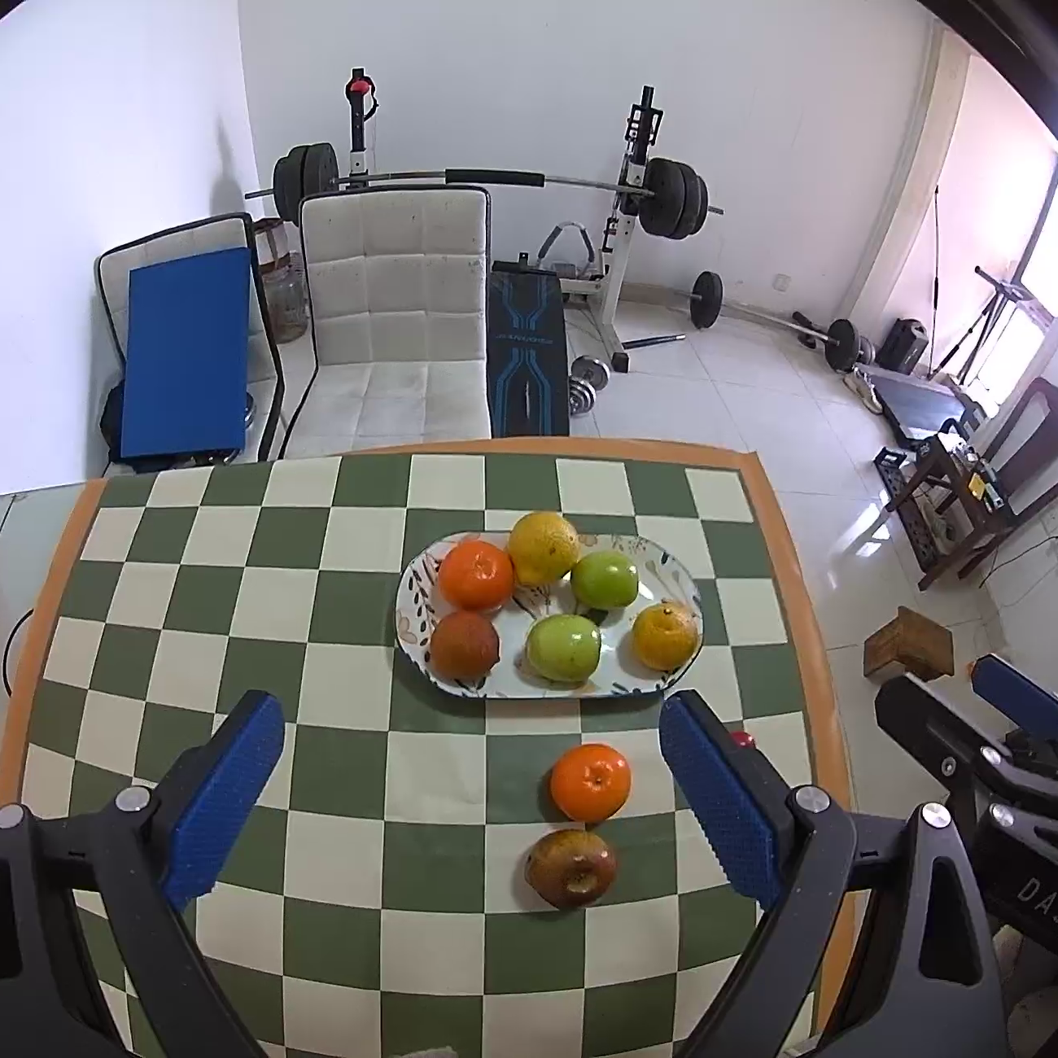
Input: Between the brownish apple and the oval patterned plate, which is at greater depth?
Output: the oval patterned plate
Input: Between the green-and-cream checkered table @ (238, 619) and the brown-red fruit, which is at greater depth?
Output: the green-and-cream checkered table
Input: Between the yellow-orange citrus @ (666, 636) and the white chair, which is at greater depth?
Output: the white chair
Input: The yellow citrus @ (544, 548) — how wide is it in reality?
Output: 6.0cm
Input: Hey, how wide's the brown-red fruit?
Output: 5.4cm
